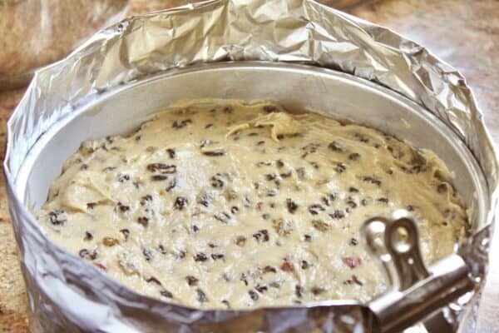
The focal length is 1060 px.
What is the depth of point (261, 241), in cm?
49.2
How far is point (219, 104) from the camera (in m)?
0.579
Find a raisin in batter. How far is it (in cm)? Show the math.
Location: (247, 205)
Opposite edges: (37, 215), (460, 205)
Size in the image = √((460 - 37)² + (215 - 205)²) = 423 px
Real size ≈ 20.5 cm
Depth = focal length · real size / size in the image = 1060 · 20.5 / 423 = 51.4 cm
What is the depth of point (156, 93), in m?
0.566
